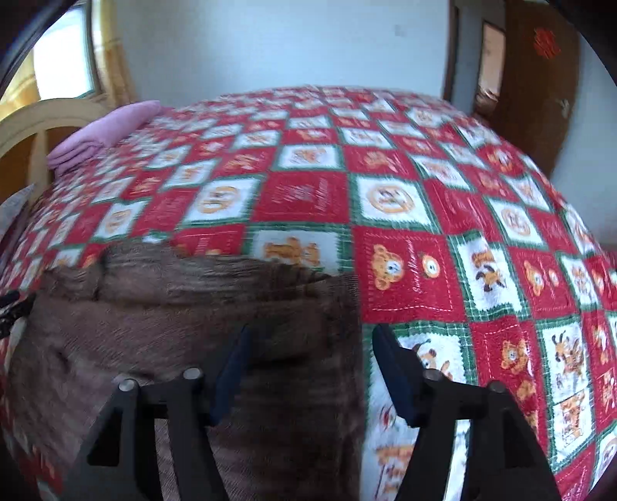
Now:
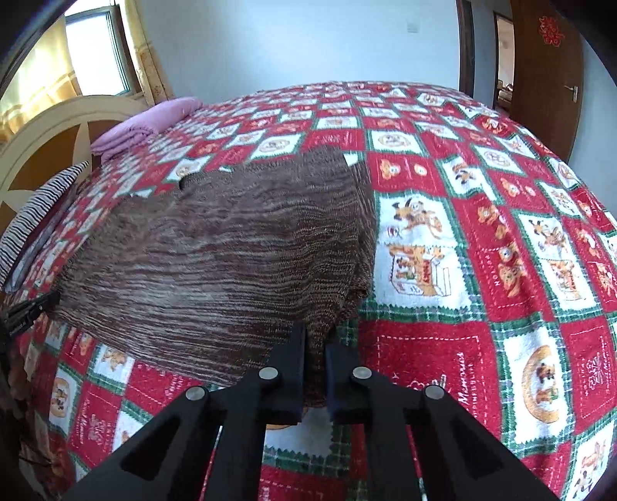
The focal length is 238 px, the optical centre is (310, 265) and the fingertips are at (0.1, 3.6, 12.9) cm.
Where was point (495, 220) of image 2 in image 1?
[521, 367]
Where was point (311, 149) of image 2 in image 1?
[267, 215]
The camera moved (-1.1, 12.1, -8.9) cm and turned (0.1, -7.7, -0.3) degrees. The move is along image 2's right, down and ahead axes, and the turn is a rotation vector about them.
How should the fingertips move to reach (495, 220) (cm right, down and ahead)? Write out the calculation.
In image 1: (521, 367)
Lens distortion: too large to triangulate
Depth by eye: about 17.7 cm
Right of the camera: about 18.1 cm
Down from the camera: about -4.4 cm
Offset = (right, down, depth) - fingertips = (18.1, -4.4, 17.7) - (0.1, 3.6, 12.9) = (18.0, -8.0, 4.8) cm
Between the fingers? no
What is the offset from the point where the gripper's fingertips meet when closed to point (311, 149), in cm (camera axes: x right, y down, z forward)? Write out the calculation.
In image 1: (267, 215)
Lens distortion: too large to triangulate
Depth by eye: about 30.5 cm
Right of the camera: about 0.1 cm
Down from the camera: about -16.2 cm
Offset = (right, down, depth) - fingertips = (0.1, -16.2, 30.5) - (0.1, 3.6, 12.9) = (0.0, -19.8, 17.6) cm
Between the fingers? no
